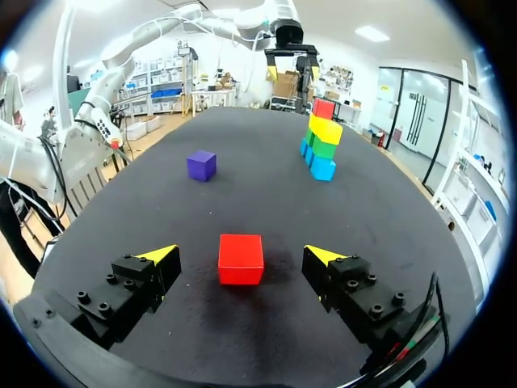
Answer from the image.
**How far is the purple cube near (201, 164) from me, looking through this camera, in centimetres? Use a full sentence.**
Looking through the camera, the purple cube near (201, 164) is about 21.5 centimetres away.

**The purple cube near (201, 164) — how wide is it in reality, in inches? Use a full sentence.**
Side to side, the width of the purple cube near (201, 164) is about 1.6 inches.

